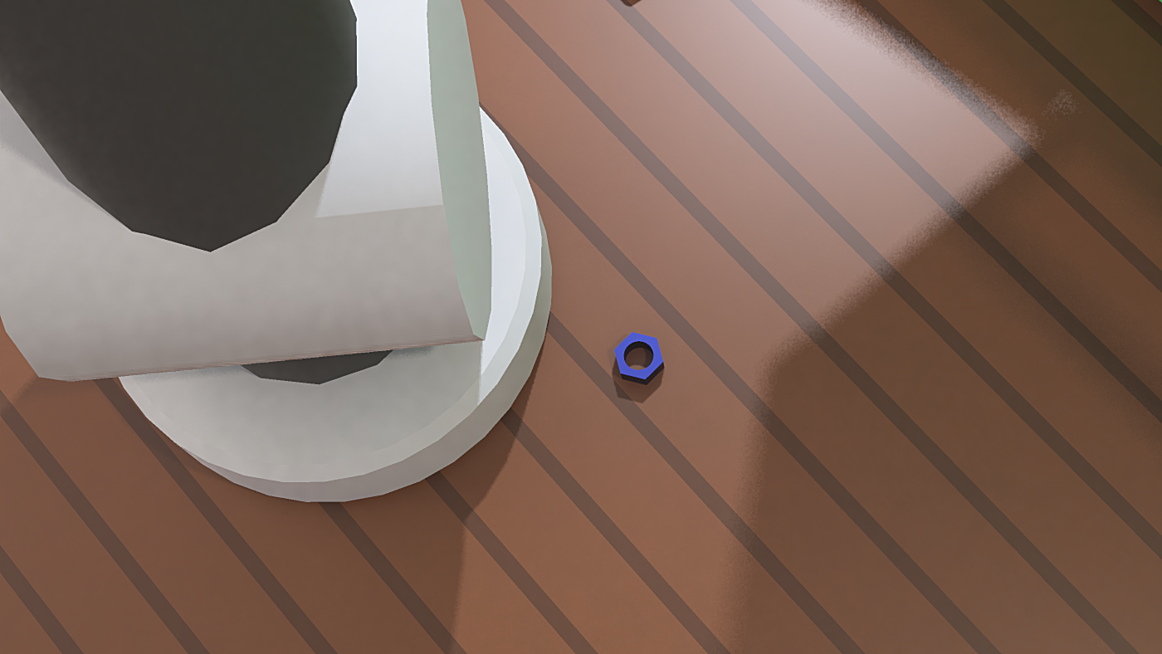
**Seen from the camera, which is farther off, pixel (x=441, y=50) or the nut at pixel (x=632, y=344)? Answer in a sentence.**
The nut at pixel (x=632, y=344), it's more distant.

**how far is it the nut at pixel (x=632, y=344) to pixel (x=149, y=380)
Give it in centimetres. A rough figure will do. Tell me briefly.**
Close to 14cm.

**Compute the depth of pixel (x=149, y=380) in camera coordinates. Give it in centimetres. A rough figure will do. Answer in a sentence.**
Pixel (x=149, y=380) sits about 54cm away.

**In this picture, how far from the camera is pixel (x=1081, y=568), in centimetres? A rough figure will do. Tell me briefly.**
Depth: 54cm.

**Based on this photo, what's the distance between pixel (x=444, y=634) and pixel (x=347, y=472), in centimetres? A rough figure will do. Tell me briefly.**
roughly 6cm

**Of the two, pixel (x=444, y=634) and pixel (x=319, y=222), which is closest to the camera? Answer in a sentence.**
Pixel (x=319, y=222) is closer to the camera.

